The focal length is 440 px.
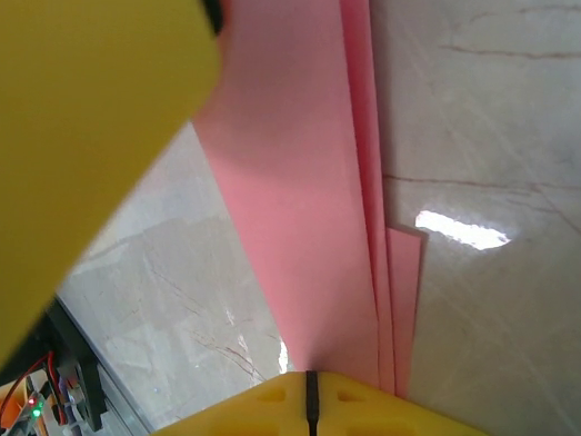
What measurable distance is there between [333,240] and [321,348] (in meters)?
0.025

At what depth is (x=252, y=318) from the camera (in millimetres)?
109

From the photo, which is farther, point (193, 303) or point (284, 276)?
point (193, 303)

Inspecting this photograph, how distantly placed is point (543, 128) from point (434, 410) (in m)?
0.048

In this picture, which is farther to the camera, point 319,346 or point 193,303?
point 193,303

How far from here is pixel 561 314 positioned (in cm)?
5.1

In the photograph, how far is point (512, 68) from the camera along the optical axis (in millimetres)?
49

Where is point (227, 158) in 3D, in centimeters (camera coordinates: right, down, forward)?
(-1.3, -1.2, 8.8)

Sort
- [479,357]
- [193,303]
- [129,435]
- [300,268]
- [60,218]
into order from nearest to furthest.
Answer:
[60,218]
[479,357]
[300,268]
[193,303]
[129,435]

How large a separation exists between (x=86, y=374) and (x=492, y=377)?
279mm

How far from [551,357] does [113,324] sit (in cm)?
20.6

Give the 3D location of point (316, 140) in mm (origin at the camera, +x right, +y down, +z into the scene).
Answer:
(4, -13, 72)

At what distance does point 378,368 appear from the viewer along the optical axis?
0.253 feet

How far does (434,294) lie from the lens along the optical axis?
65 millimetres

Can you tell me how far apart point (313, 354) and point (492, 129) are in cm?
5.7

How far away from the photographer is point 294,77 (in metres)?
0.071

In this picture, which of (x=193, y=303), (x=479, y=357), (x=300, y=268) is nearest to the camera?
(x=479, y=357)

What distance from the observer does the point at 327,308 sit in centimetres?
8.2

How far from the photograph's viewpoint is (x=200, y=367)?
0.476 feet

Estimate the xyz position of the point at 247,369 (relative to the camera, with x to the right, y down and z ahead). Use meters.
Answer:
(-0.012, 0.042, 0.119)

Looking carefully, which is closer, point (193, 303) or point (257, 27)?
point (257, 27)

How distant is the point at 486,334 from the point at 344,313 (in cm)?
2.6

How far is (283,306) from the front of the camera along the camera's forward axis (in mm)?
91
